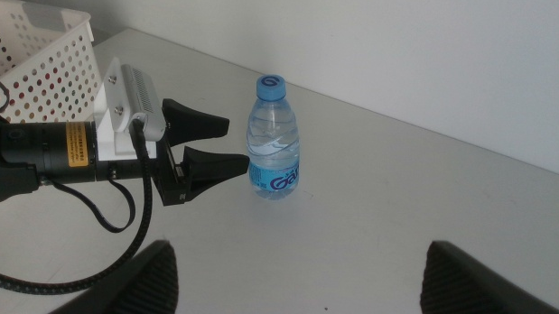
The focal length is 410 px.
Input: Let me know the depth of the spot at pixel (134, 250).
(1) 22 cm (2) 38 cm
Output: (2)
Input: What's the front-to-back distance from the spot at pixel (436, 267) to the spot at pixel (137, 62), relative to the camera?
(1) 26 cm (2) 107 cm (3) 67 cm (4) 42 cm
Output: (3)
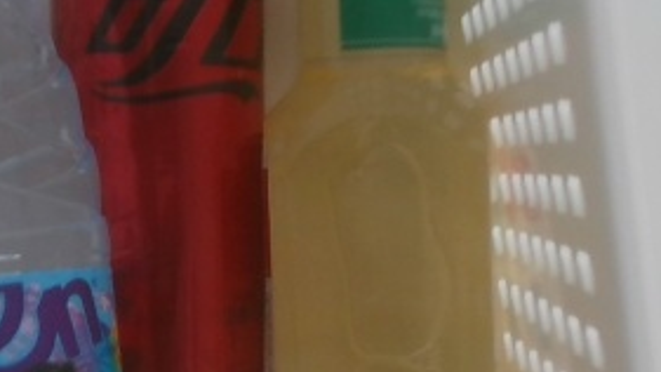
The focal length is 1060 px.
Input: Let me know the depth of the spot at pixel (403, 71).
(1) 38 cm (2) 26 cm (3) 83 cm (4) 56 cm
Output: (2)
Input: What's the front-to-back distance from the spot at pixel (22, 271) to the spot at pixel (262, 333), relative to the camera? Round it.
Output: 4 cm.
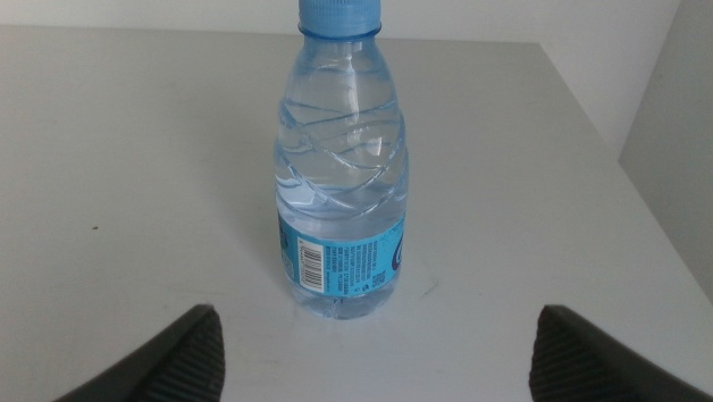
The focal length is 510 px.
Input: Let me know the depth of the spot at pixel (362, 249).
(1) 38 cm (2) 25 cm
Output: (2)
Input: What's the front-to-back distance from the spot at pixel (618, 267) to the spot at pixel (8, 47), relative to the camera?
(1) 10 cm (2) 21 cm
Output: (2)
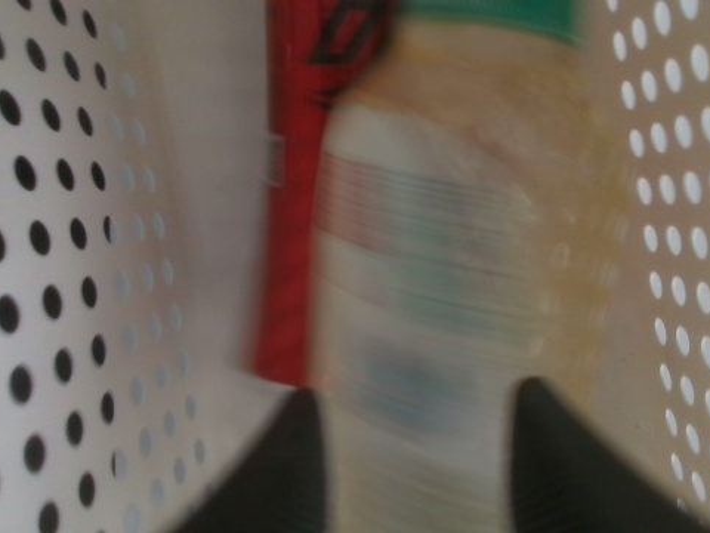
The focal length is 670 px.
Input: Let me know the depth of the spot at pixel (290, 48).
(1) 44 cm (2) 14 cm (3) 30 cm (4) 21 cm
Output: (4)
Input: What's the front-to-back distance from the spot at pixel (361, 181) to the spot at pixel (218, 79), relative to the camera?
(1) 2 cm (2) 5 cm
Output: (2)
